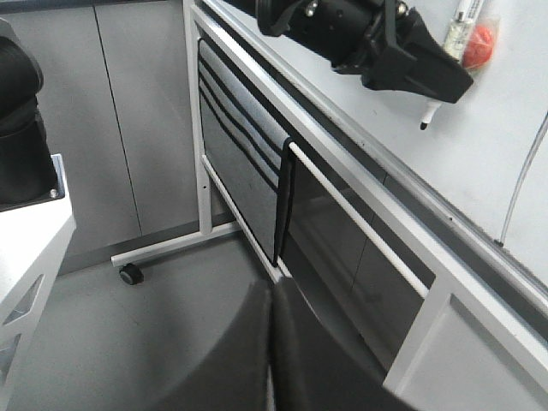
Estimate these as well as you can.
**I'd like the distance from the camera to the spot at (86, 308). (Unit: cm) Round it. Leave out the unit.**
118

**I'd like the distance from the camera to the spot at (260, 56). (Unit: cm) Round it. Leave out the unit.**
63

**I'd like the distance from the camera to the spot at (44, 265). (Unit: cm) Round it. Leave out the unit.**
42

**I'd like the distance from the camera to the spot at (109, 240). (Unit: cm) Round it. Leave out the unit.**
121

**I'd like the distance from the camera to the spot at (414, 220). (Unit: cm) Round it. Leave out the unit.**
41

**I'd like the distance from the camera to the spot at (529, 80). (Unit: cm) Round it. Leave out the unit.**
27

